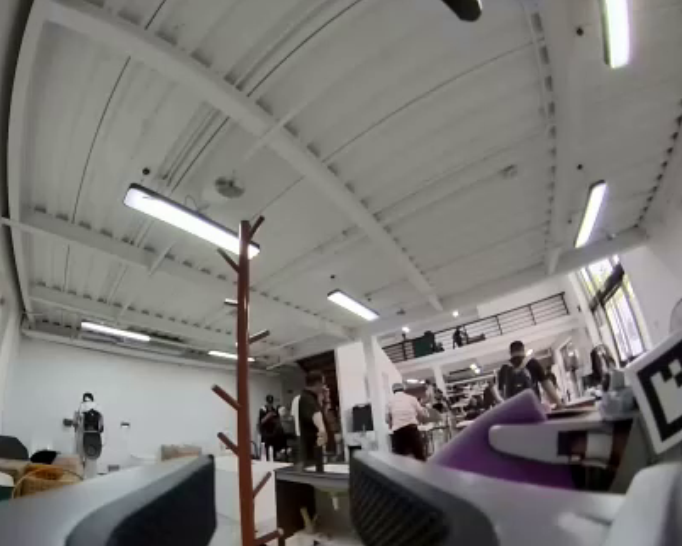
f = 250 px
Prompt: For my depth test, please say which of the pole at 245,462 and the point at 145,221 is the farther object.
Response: The point at 145,221

